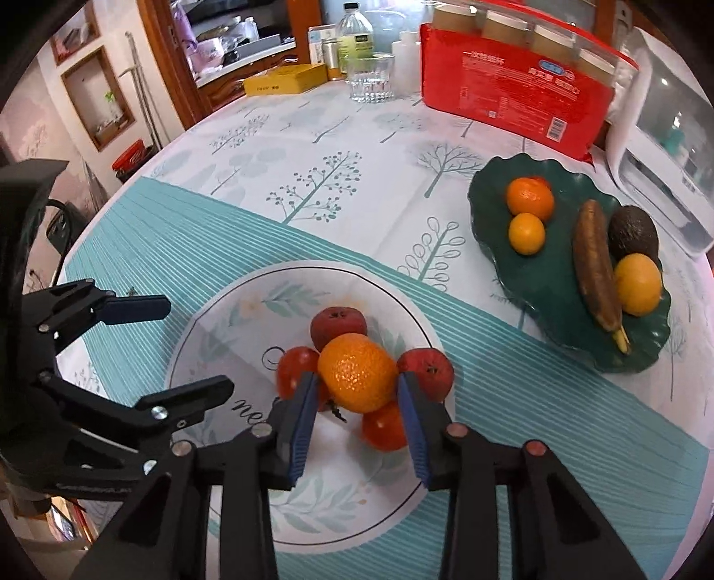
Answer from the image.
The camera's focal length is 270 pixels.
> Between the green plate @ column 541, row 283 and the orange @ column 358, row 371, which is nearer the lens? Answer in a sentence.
Comparing the orange @ column 358, row 371 and the green plate @ column 541, row 283, the smaller distance from the camera belongs to the orange.
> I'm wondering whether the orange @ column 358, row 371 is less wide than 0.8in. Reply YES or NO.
NO
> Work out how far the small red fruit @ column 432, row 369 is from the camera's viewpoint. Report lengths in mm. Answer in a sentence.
The distance from the camera to the small red fruit @ column 432, row 369 is 134mm.
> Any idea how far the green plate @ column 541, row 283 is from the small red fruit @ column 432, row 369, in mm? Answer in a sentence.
Going straight from the green plate @ column 541, row 283 to the small red fruit @ column 432, row 369 covers 119mm.
